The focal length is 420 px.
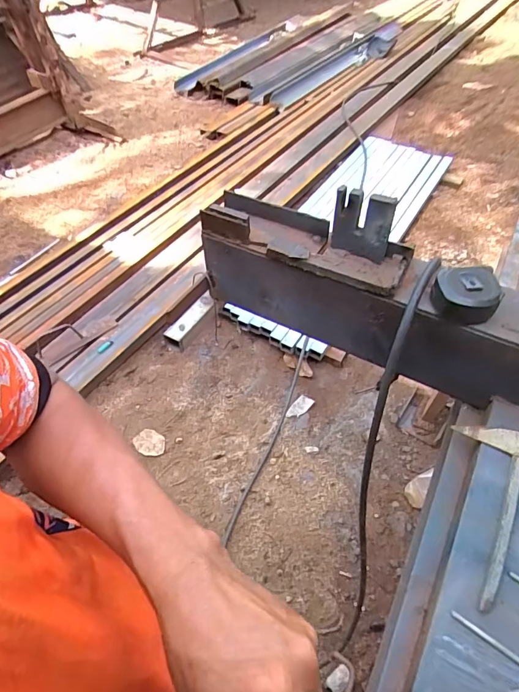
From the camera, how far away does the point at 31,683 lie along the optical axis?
19.1 cm

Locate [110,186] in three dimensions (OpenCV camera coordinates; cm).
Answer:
(-89.0, -95.2, 252.8)

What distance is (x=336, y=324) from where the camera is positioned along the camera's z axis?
73.6cm

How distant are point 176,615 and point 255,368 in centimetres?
149.8

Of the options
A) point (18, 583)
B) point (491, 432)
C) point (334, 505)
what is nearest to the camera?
point (18, 583)

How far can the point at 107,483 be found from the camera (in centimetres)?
31.1

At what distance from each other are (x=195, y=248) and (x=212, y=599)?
1.989 meters

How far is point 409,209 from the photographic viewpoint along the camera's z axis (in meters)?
2.704

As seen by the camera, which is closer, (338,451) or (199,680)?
(199,680)

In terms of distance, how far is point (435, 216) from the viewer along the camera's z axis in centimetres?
249.3

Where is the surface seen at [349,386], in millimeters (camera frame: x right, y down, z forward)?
(364, 162, 1706)

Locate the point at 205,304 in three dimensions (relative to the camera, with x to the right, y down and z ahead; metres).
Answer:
(-0.110, -0.086, 0.869)

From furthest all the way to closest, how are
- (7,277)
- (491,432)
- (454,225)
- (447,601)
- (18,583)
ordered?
(454,225) → (7,277) → (491,432) → (447,601) → (18,583)

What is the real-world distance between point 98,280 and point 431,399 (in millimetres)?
1547

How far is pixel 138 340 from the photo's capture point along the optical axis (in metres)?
1.766

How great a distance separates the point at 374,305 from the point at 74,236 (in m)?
1.996

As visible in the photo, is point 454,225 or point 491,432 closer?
point 491,432

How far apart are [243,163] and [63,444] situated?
104.03 inches

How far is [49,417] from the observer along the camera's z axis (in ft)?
1.134

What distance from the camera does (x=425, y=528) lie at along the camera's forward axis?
1.976 ft

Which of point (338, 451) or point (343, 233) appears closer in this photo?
point (343, 233)

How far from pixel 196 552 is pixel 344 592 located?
117.6cm

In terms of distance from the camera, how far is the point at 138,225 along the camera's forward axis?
223.4 centimetres
